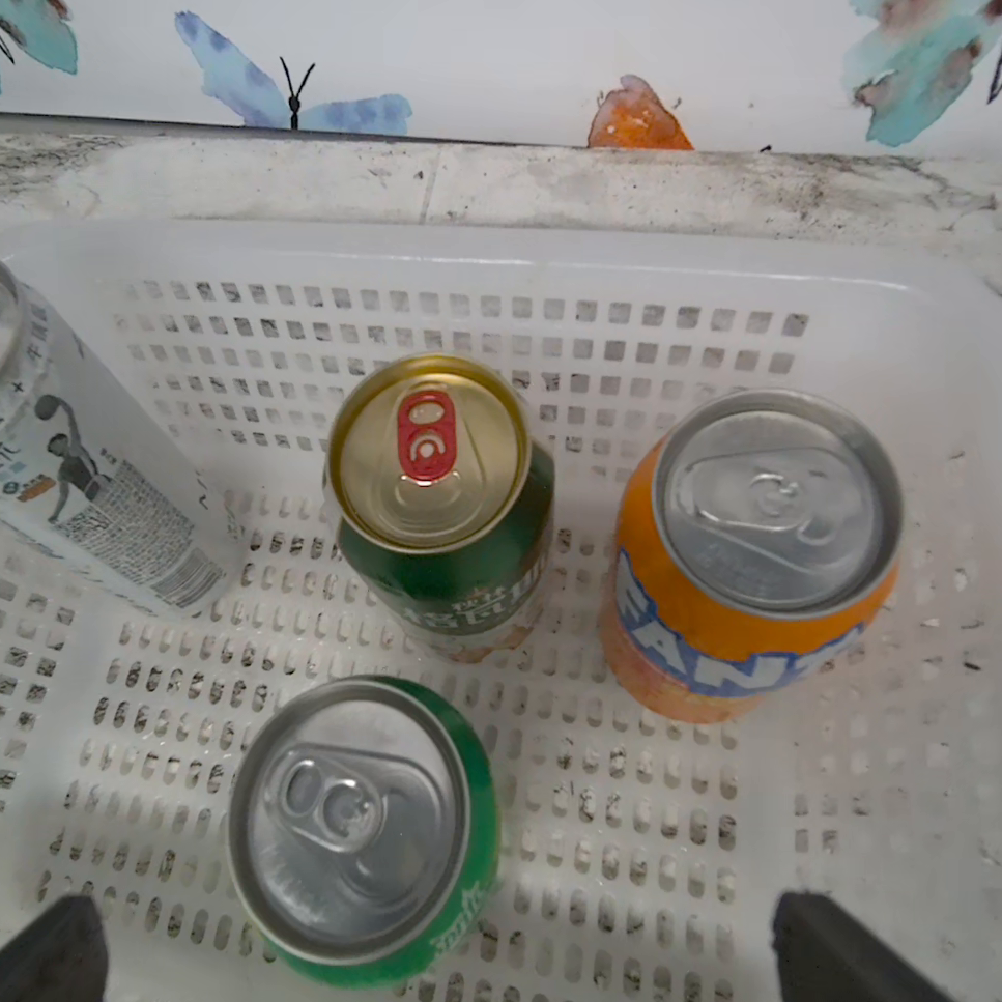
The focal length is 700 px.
> Tell me the width of the green can seen at (366, 812) in the real world.
0.059 m
> Guess how far the orange Fanta can seen at (760, 514) is from the lens.
0.157 m
